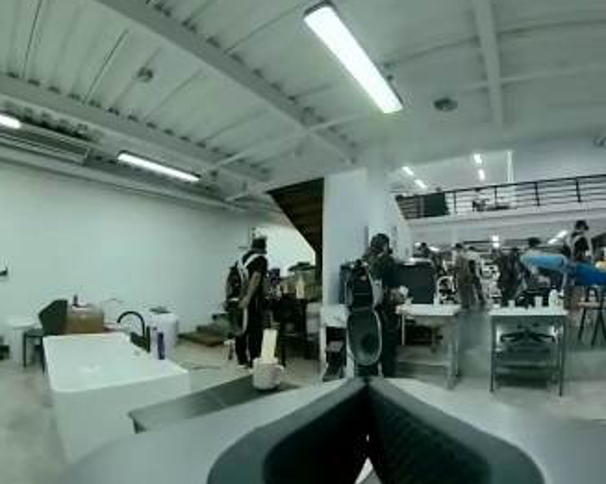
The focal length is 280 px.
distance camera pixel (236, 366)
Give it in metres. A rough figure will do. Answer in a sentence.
The distance from the camera to pixel (236, 366) is 3.4 metres.

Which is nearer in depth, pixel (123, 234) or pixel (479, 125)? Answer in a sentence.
Of the two, pixel (123, 234) and pixel (479, 125), the one nearest the camera is pixel (479, 125).

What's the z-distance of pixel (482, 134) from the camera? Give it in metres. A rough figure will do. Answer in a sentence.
Seen from the camera, pixel (482, 134) lies at a depth of 2.6 metres.

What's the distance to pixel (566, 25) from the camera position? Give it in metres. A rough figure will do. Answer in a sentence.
From where the picture was taken, pixel (566, 25) is about 1.1 metres away.

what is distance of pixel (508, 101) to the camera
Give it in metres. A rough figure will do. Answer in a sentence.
From the viewpoint of this photo, pixel (508, 101) is 2.2 metres away.

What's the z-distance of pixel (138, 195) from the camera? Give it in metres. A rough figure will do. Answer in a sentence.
In camera coordinates, pixel (138, 195) has a depth of 4.4 metres.

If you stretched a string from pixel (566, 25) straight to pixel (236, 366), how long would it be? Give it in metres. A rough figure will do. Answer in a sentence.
Taking depth into account, pixel (566, 25) and pixel (236, 366) are 4.7 metres apart.

